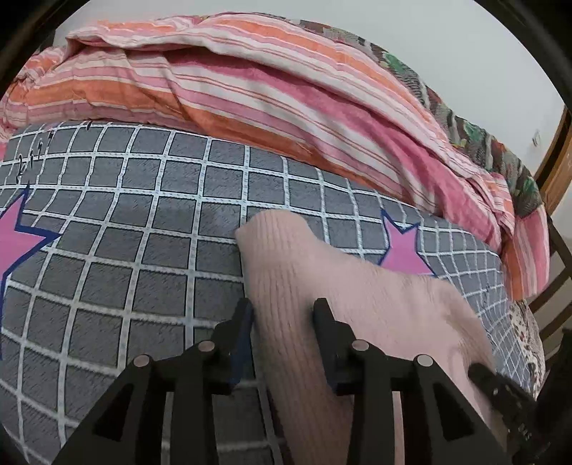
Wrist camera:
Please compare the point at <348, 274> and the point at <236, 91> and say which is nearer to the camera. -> The point at <348, 274>
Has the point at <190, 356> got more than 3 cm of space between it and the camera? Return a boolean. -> True
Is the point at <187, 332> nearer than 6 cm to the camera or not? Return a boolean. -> False
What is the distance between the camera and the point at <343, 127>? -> 23.3 cm
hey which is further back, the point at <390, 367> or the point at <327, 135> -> The point at <327, 135>
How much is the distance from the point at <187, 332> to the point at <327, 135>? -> 25.0 cm
